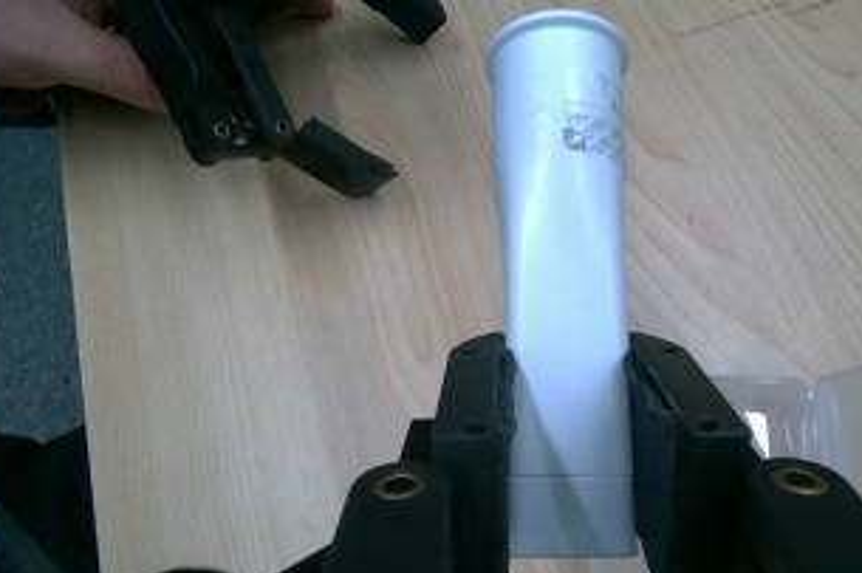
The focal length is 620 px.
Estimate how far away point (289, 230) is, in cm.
25.6
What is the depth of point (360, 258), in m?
0.250
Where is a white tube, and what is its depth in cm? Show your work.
Position in the image: (558, 52)
Endpoints: (508, 285), (624, 283)
Span in the image = √((624 − 508)² + (285 − 283)²) = 116 px
Actual span ≈ 1.9 cm
Distance from the camera = focal length × actual span / span in the image = 620 × 1.9 / 116 = 10.2 cm
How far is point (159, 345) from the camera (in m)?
0.236
